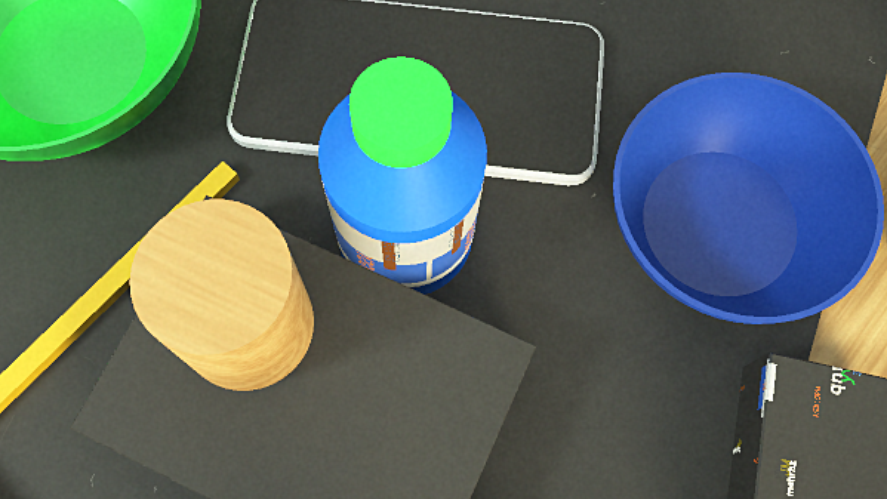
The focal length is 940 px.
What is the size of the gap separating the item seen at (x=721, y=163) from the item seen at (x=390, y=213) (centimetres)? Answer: 4.9 centimetres
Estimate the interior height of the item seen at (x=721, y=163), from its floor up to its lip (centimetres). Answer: 3.3 centimetres
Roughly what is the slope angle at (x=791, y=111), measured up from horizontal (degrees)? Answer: 70 deg
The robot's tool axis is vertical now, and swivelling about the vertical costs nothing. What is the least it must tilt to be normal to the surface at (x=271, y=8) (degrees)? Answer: 0 deg
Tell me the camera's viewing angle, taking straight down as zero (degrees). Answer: 18 deg
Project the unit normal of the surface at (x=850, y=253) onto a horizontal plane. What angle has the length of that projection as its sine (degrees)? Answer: 69 deg
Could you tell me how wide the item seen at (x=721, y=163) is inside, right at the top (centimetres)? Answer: 9.3 centimetres
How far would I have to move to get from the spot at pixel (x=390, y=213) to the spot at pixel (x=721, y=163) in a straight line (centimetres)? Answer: 16.1 centimetres
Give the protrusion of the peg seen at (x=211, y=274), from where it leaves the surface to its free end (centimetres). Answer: 6.3 centimetres
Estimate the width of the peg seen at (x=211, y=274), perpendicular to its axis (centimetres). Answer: 4.8 centimetres
